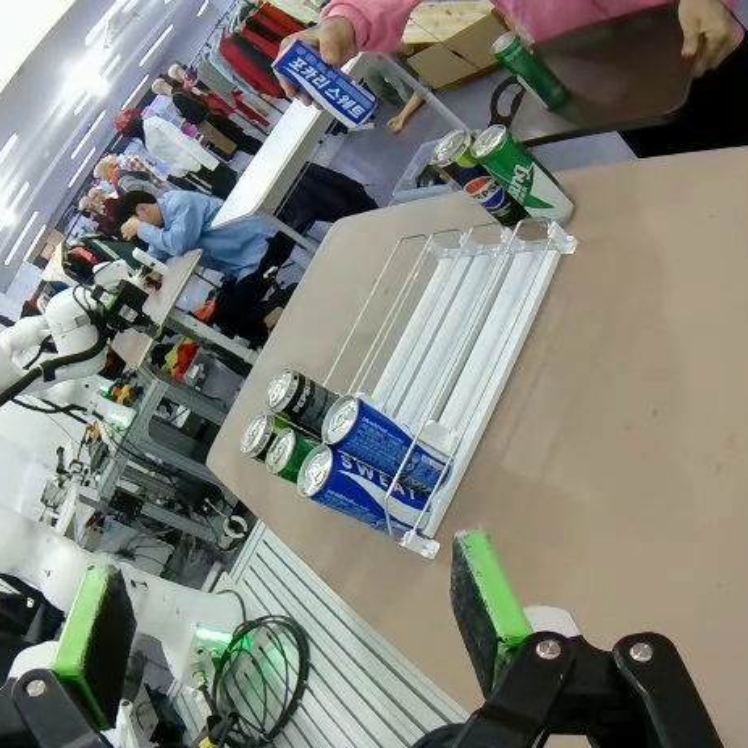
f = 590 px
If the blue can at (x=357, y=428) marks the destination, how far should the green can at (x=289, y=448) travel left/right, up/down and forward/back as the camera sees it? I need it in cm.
Right 6.7 cm / up 2.4 cm / back 7.3 cm.

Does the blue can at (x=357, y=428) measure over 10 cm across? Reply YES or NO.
NO.

